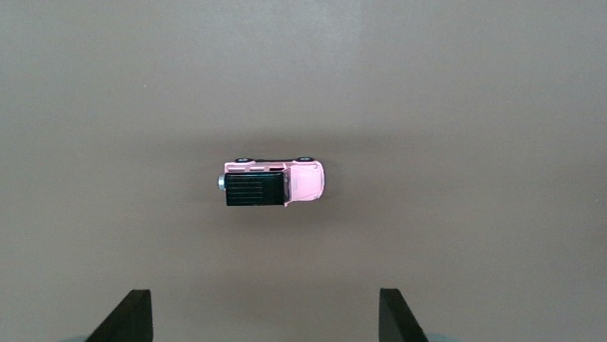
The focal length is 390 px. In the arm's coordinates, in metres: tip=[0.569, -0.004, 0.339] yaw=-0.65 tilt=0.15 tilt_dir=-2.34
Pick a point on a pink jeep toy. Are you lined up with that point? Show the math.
Pink jeep toy: pixel (251, 181)
Spot straight below the gripper: (287, 134)
Gap right in the picture: about -0.042 m
Gap up in the picture: about -0.044 m
Picture right, in the arm's axes = (cos(yaw), sin(yaw)) = (cos(-0.65), sin(-0.65)) = (0.796, -0.605)
Picture up, in the arm's axes = (-sin(yaw), cos(yaw)) = (0.605, 0.796)
Move = gap right * picture right + gap up * picture up = -0.042 * (0.796, -0.605) + (-0.044) * (0.605, 0.796) = (-0.060, -0.010) m
Goal = tip + move = (0.569, -0.004) + (-0.060, -0.010) = (0.509, -0.014) m
Length of the move = sqrt((-0.060)^2 + (-0.010)^2) = 0.061 m
Lined up (within 0.02 m)? 0.061 >= 0.02, so no
